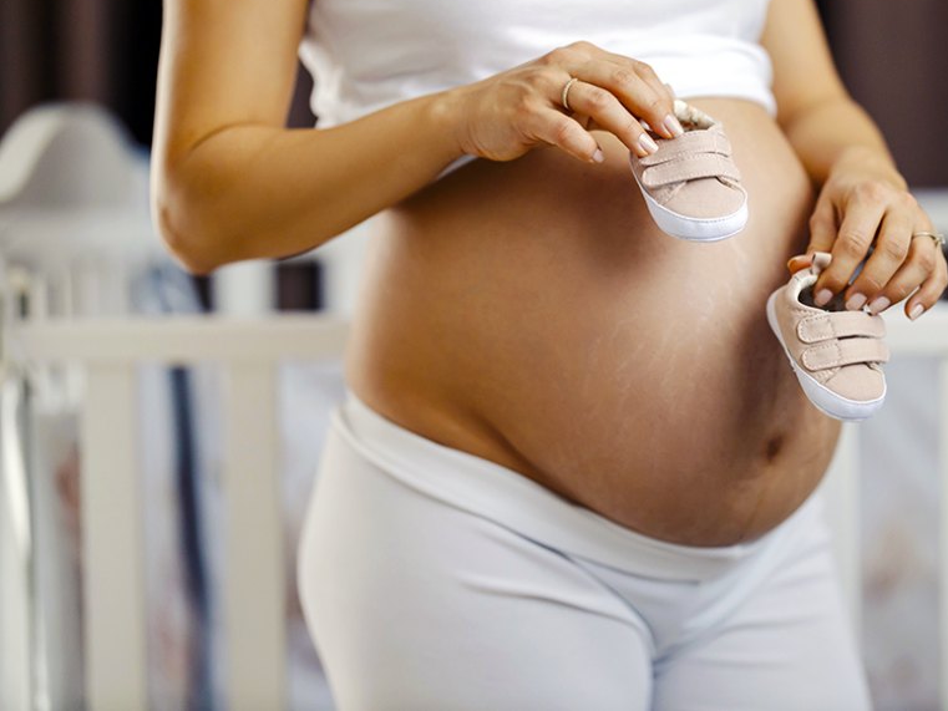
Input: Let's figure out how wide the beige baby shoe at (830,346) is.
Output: Maybe 6.1 centimetres.
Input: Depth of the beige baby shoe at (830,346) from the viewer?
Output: It's 109.0 centimetres away.
